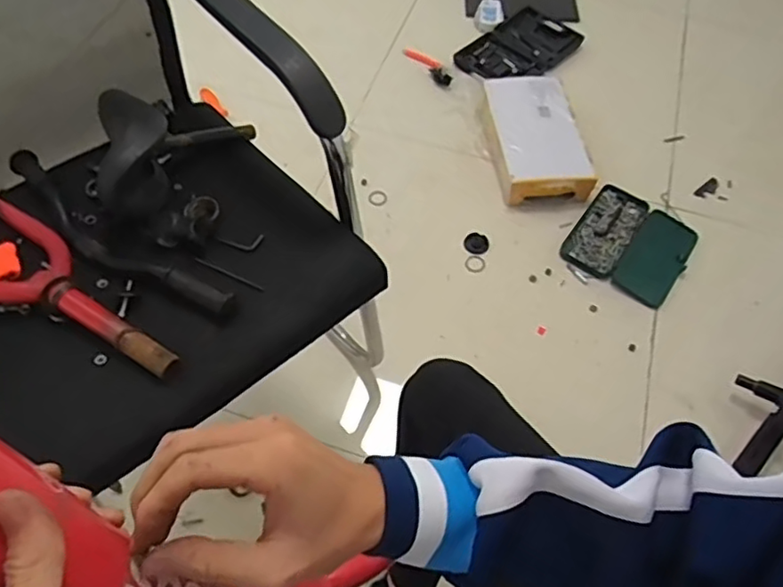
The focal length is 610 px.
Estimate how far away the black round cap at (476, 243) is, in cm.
137.6
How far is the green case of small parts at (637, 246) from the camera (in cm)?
137.9
